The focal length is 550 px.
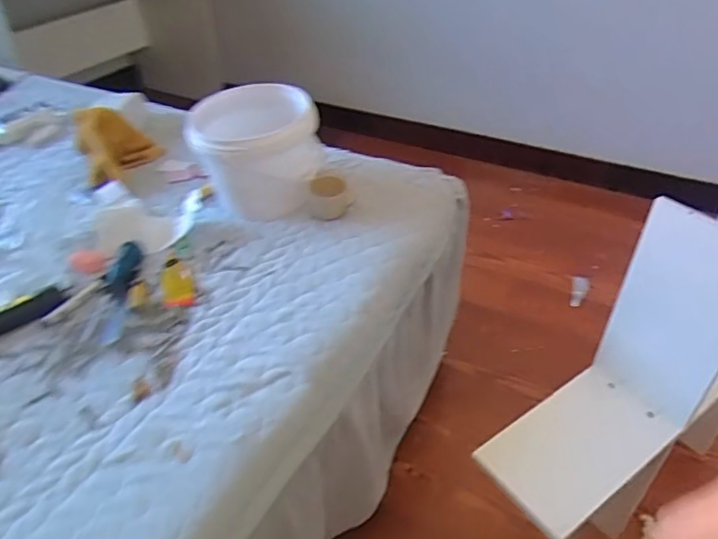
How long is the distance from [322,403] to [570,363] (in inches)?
29.36

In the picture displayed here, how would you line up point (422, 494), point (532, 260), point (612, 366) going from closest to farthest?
1. point (612, 366)
2. point (422, 494)
3. point (532, 260)

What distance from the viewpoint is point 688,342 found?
2.421 feet

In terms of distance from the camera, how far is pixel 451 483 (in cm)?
101.3

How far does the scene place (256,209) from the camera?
89.3 cm

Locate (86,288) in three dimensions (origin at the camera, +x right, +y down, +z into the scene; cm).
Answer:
(-39.6, 2.8, 80.5)

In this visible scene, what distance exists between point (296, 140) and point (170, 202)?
25.3 cm

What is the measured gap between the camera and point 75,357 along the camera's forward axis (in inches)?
28.19

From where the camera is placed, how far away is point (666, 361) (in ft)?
2.481

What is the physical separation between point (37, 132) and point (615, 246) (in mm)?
1430

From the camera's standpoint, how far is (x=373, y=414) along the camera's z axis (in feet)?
2.638

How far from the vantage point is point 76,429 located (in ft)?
2.069

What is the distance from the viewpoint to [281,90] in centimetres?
92.1

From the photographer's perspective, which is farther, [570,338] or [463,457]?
[570,338]

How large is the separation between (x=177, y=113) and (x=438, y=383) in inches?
32.00

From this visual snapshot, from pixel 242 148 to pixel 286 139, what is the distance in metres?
0.072

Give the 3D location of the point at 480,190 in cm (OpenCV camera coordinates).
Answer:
(38.4, -25.2, 175.7)

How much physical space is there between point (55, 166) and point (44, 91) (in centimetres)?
29.8

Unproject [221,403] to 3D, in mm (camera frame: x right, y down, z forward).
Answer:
(-158, 154, 634)

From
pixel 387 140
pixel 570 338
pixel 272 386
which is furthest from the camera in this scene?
pixel 387 140

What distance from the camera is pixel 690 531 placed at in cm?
34.1

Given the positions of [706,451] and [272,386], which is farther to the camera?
[706,451]

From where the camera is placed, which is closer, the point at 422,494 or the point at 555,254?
the point at 422,494
